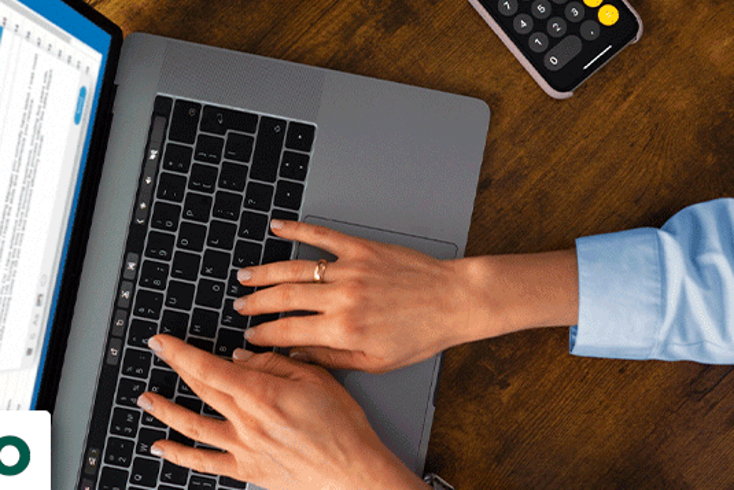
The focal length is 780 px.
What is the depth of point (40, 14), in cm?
44.2
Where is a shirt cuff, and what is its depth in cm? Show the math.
Pixel: (619, 295)
Endpoints: (613, 357), (624, 231)
Size in the image = sqrt((624 - 613)^2 + (357 - 231)^2) = 126 px
Physical size ≈ 8.2 cm
Depth = focal length * physical size / size in the image = 780 * 8.2 / 126 = 50.8 cm
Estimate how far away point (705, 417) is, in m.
0.54
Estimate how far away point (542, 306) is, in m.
0.51
